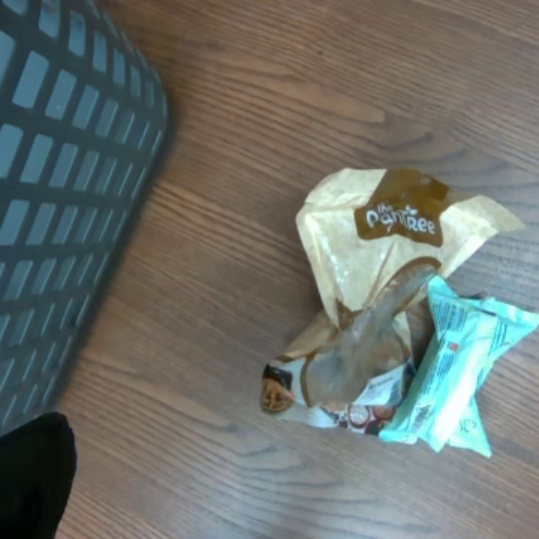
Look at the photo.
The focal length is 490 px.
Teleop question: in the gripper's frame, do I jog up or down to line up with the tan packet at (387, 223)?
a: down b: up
a
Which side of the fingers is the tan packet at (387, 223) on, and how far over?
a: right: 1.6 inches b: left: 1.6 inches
a
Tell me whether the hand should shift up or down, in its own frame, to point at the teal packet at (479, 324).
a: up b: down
b
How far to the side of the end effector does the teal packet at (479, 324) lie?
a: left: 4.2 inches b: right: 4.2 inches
b
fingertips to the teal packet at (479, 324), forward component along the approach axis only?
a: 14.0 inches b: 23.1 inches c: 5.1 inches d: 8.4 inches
d
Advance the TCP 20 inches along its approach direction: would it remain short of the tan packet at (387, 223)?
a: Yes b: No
b
